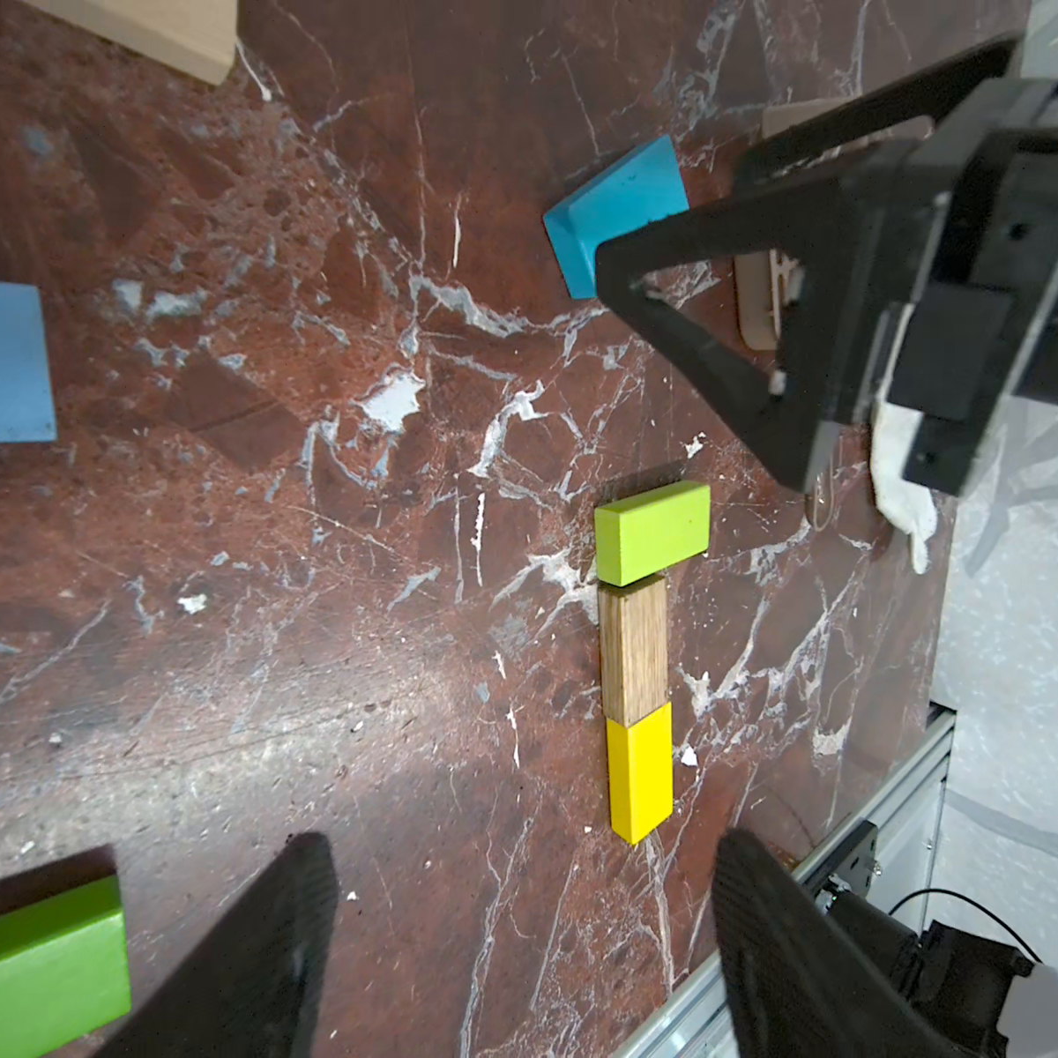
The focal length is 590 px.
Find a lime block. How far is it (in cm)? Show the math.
Location: (652, 532)
Opposite edges: (640, 493), (666, 569)
Size in pixels = √((666 - 640)² + (569 - 493)²) = 80 px
True size ≈ 3.5 cm
Distance from the camera = focal length × true size / size in pixels = 590 × 3.5 / 80 = 25.8 cm
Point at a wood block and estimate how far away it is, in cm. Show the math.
Location: (630, 651)
Opposite edges: (633, 584), (637, 723)
Size in pixels = √((637 - 633)² + (723 - 584)²) = 139 px
True size ≈ 6.2 cm
Distance from the camera = focal length × true size / size in pixels = 590 × 6.2 / 139 = 26.3 cm
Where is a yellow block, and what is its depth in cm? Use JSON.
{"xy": [639, 778], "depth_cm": 27.4}
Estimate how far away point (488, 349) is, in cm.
20.4
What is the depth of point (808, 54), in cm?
29.2
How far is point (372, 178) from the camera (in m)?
0.170
